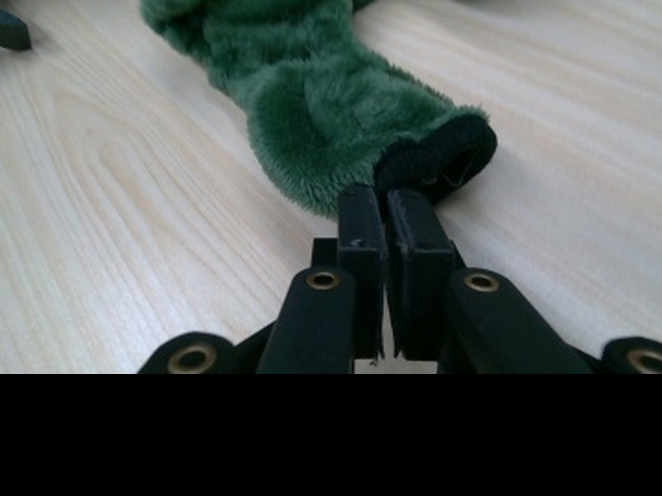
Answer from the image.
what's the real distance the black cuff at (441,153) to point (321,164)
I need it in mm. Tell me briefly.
Close to 37 mm.

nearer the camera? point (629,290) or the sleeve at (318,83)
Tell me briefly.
Point (629,290) is nearer the lens.

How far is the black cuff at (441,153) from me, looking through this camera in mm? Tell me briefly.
99 mm.

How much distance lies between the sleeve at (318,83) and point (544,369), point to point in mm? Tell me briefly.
The distance is about 116 mm.

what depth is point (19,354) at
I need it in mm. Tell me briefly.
It's about 136 mm away.

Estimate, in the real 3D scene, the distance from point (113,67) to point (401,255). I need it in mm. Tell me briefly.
194 mm

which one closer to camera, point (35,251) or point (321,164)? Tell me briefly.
Point (321,164) is nearer.

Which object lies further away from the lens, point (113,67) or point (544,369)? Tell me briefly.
Point (113,67) lies farther out.

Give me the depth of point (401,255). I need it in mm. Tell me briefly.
I'd estimate 75 mm.

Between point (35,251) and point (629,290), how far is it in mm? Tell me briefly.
Somewhere around 203 mm.

